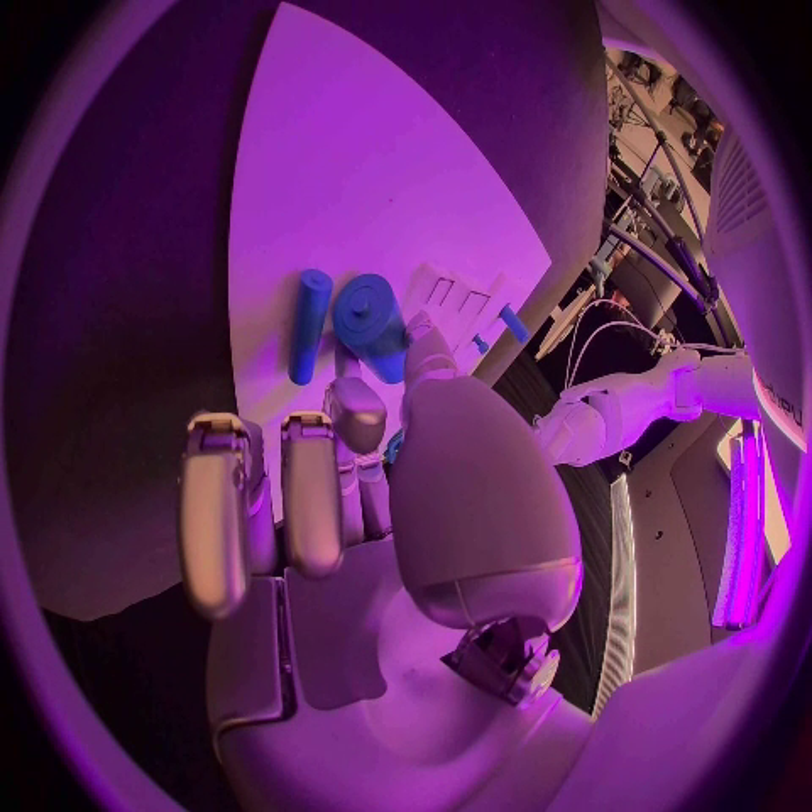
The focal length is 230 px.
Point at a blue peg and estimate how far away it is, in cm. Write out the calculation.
Location: (310, 323)
Opposite edges: (299, 384), (318, 271)
Apparent size = √((318 − 299)² + (384 − 271)²) = 115 px
Physical size ≈ 5.0 cm
Distance from the camera = focal length × physical size / apparent size = 230 × 5.0 / 115 = 10.0 cm
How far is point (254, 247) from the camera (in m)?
0.07
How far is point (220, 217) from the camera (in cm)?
5.5
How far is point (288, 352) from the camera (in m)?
0.12
